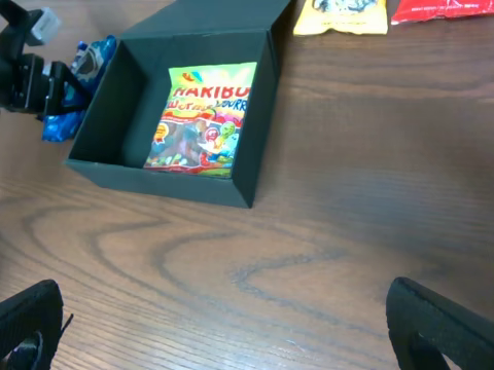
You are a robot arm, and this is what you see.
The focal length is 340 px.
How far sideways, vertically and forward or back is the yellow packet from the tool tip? 16.7 cm to the right, then 8.9 cm up, then 38.8 cm forward
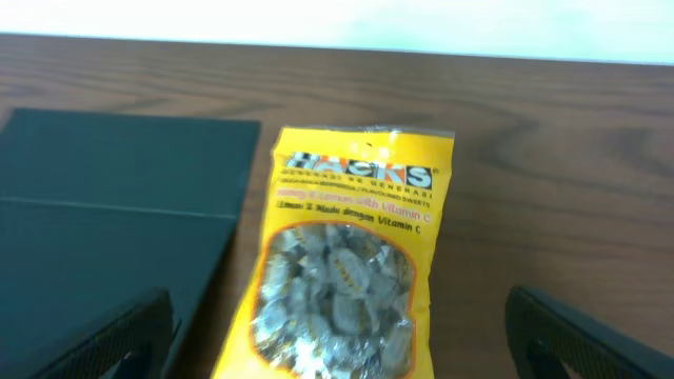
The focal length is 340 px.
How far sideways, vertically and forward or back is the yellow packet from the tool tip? 0.2 cm to the left, then 6.0 cm down, then 5.5 cm forward
